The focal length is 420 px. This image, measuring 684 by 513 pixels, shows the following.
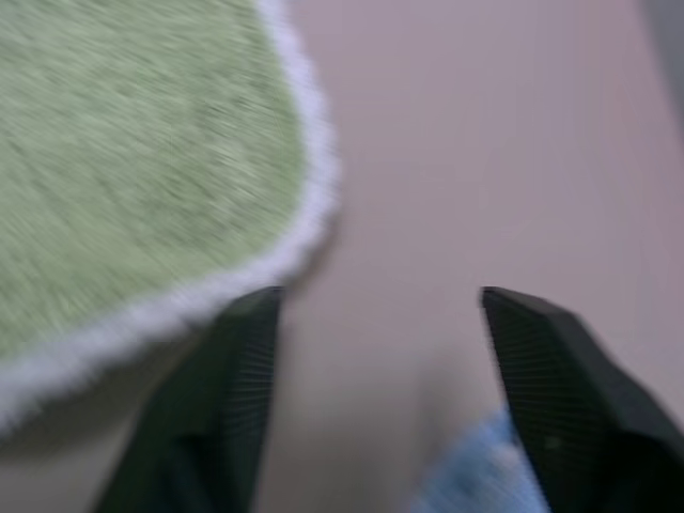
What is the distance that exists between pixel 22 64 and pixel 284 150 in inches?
2.74

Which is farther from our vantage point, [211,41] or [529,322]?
[211,41]

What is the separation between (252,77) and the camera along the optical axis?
5.16 inches

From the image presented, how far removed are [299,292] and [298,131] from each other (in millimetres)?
51

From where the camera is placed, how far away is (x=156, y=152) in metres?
0.113

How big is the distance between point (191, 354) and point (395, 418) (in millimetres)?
84

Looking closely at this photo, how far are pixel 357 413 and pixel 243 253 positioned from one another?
5.9 centimetres

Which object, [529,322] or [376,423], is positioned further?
[376,423]

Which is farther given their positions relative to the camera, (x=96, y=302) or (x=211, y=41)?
(x=211, y=41)

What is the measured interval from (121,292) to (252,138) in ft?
0.193

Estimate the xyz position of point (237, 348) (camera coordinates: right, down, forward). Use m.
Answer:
(-0.017, 0.016, 0.071)

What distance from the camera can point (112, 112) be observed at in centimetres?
11.1

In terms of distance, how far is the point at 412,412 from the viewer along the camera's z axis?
0.138 metres

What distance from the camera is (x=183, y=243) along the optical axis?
109mm

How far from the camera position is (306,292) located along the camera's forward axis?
0.126 meters

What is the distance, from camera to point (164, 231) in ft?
0.354

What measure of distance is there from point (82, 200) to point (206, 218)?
0.029 metres

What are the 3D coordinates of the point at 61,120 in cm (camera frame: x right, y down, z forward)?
(-7.0, -3.5, 10.6)

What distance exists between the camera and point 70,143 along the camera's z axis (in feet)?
0.343

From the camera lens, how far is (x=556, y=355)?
2.84 inches

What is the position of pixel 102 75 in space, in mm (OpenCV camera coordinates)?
(-64, -49, 113)
